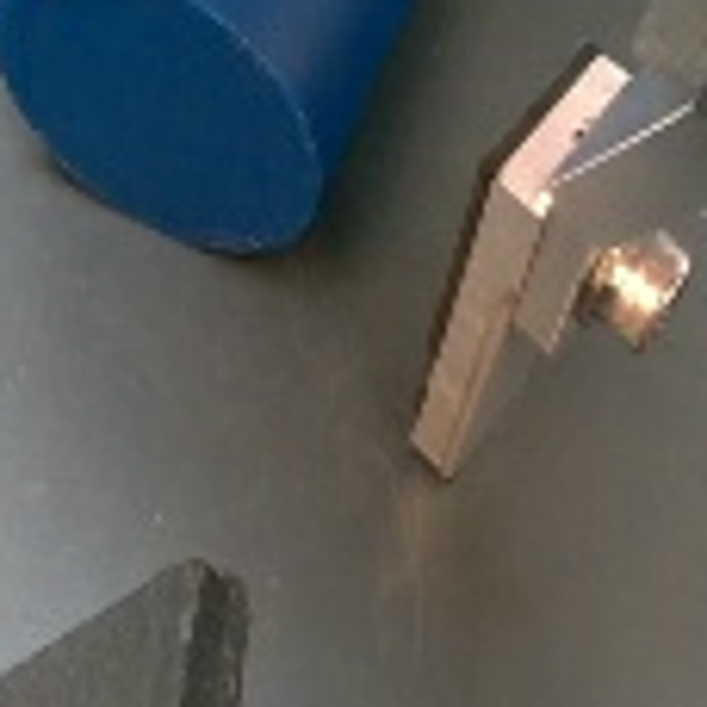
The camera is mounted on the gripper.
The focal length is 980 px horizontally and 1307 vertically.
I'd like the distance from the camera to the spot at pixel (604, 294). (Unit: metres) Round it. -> Roughly 0.11 metres from the viewpoint.
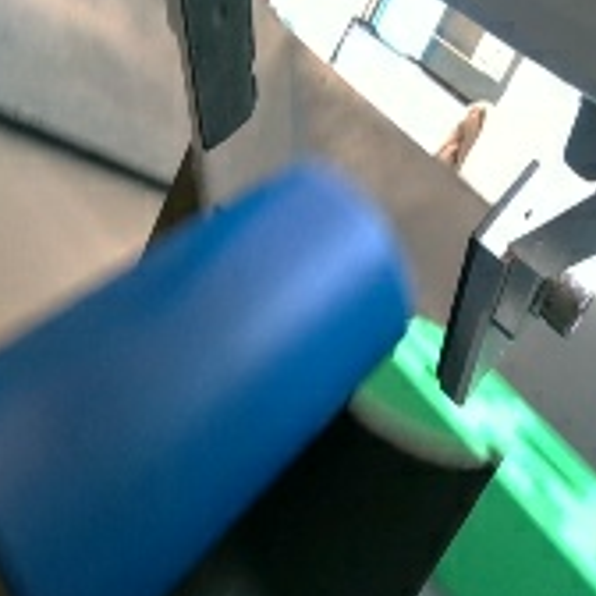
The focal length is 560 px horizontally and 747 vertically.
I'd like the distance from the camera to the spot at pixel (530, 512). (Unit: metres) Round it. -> Roughly 0.23 metres from the viewpoint.
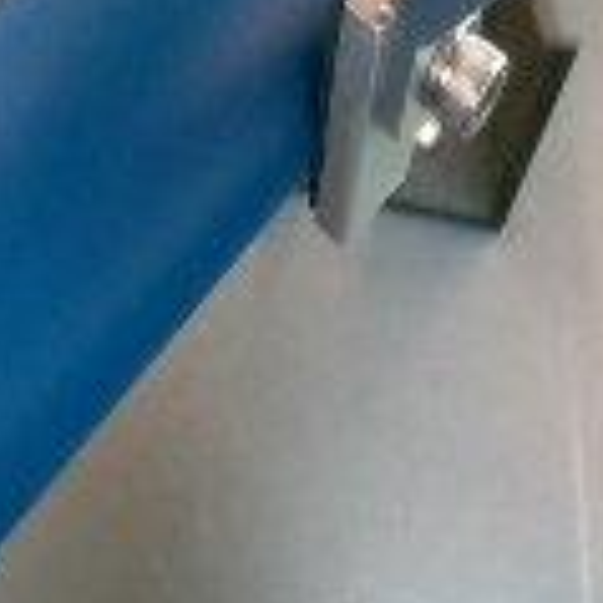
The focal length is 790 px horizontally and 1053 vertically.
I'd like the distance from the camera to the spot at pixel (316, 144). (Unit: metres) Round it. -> Roughly 0.13 metres from the viewpoint.
